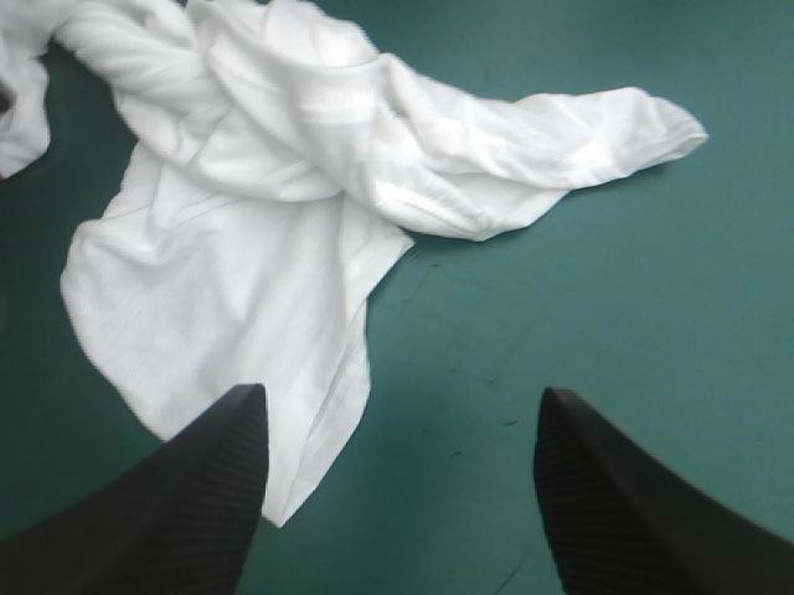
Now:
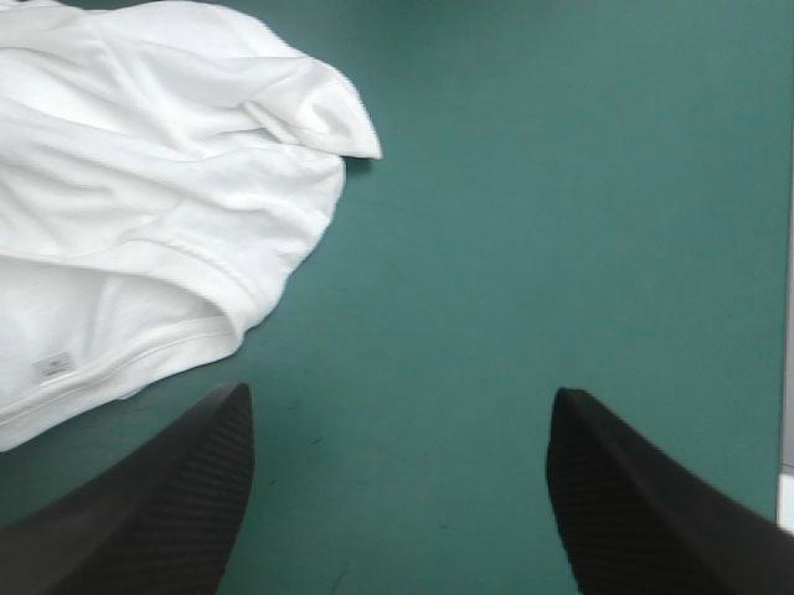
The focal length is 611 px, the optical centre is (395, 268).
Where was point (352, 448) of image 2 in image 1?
hidden
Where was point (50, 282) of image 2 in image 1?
[296, 200]
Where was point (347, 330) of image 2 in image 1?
[579, 310]
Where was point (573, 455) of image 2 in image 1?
on the gripper
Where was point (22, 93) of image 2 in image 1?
[303, 18]
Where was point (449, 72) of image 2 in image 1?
[755, 36]
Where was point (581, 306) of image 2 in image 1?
out of view
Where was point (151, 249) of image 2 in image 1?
[392, 186]
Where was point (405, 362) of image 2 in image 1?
[640, 361]
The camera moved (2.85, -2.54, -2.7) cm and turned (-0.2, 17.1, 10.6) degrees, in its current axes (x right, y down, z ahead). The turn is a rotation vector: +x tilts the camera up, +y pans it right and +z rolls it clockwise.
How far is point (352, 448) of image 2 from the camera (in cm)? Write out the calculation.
Same point in image 1: hidden, so can't triangulate
Depth ≈ 35.3 cm
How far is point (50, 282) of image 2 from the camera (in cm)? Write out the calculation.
Same point in image 1: (296, 200)
Lens distortion: small
Corrected for the turn = (296, 200) rotated by (0.2, -17.1, -10.6) degrees = (81, 230)
Parallax in y = 230 - 282 = -52 px
Pixels from centre = 230 - 268 = -38 px
Depth = (focal length * move down - pixels from centre * move ahead) / parallax = (611 * (-2.54) - (-38) * (-2.7)) / (-52) = (-1551.94 - 102.6) / (-52) = -1654.54 / (-52) = 31.8 cm
